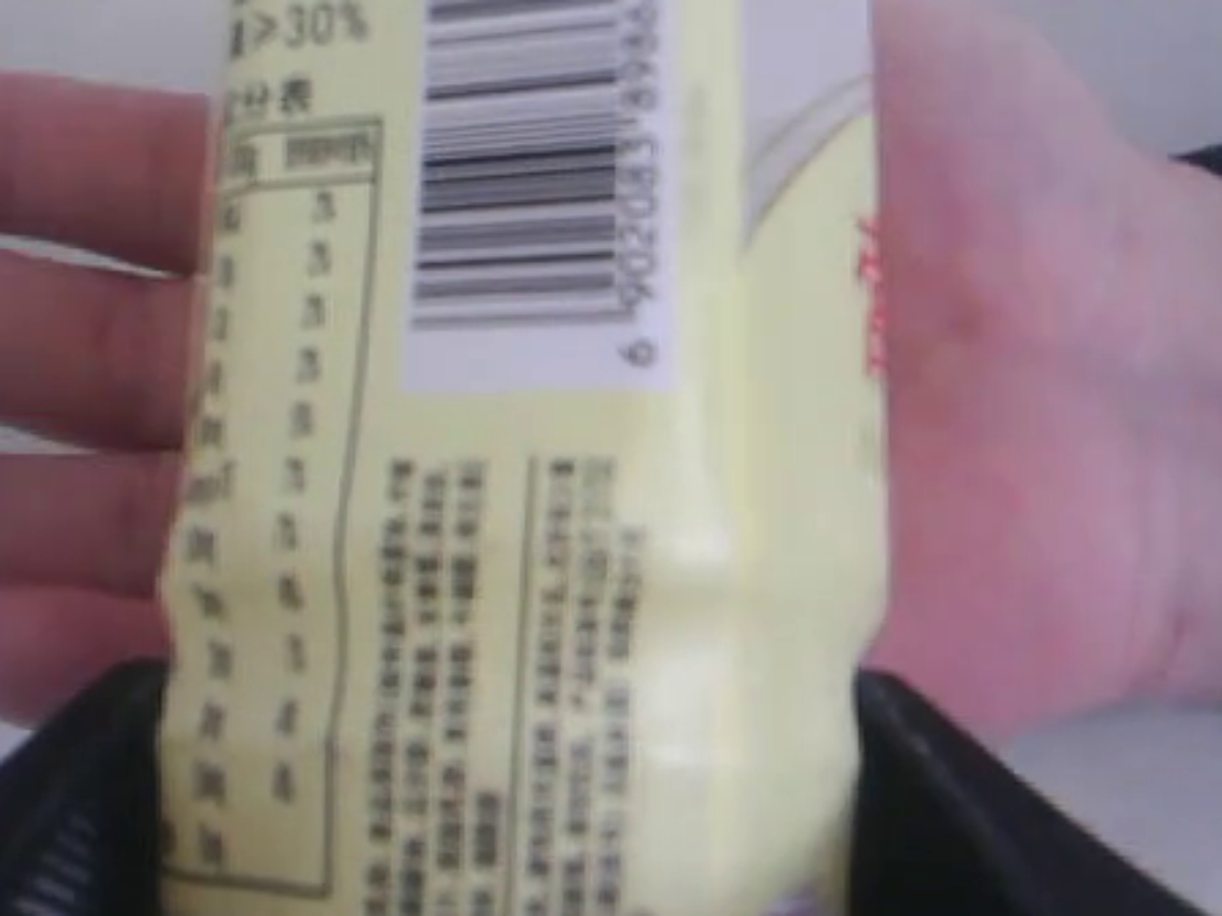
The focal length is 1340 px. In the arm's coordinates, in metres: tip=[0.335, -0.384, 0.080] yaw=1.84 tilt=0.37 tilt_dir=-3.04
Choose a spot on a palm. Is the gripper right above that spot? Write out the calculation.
Palm: at (1059, 441)
Spot straight below the gripper: (524, 765)
Error right in the picture: about 0.057 m
Error up in the picture: about 0.029 m
Picture right, in the arm's axes = (cos(yaw), sin(yaw)) = (cos(1.84), sin(1.84)) = (-0.266, 0.964)
Picture up, in the arm's axes = (-sin(yaw), cos(yaw)) = (-0.964, -0.266)
Move = error right * picture right + error up * picture up = 0.057 * (-0.266, 0.964) + 0.029 * (-0.964, -0.266) = (-0.043, 0.047) m
Goal = tip + move = (0.335, -0.384) + (-0.043, 0.047) = (0.292, -0.337) m
Length of the move = sqrt((-0.043)^2 + 0.047^2) = 0.064 m
Lined up (within 0.02 m)? 0.064 >= 0.02, so no
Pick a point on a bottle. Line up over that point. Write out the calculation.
Bottle: at (539, 499)
Spot straight below the gripper: (524, 765)
Error right in the picture: about -0.002 m
Error up in the picture: about 0.026 m
Picture right, in the arm's axes = (cos(yaw), sin(yaw)) = (cos(1.84), sin(1.84)) = (-0.266, 0.964)
Picture up, in the arm's axes = (-sin(yaw), cos(yaw)) = (-0.964, -0.266)
Move = error right * picture right + error up * picture up = -0.002 * (-0.266, 0.964) + 0.026 * (-0.964, -0.266) = (-0.025, -0.009) m
Goal = tip + move = (0.335, -0.384) + (-0.025, -0.009) = (0.310, -0.393) m
Length of the move = sqrt((-0.025)^2 + (-0.009)^2) = 0.027 m
Already lined up (within 0.02 m)? 0.027 >= 0.02, so no
